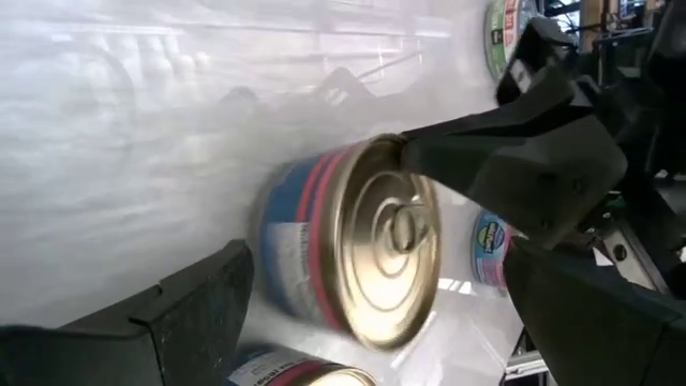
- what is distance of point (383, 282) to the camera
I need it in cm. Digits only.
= 13.9
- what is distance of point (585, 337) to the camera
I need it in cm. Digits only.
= 7.3
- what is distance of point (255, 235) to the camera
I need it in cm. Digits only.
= 14.4
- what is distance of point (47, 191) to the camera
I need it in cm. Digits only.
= 9.1
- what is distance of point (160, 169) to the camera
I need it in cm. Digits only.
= 11.3
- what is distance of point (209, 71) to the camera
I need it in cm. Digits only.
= 12.4
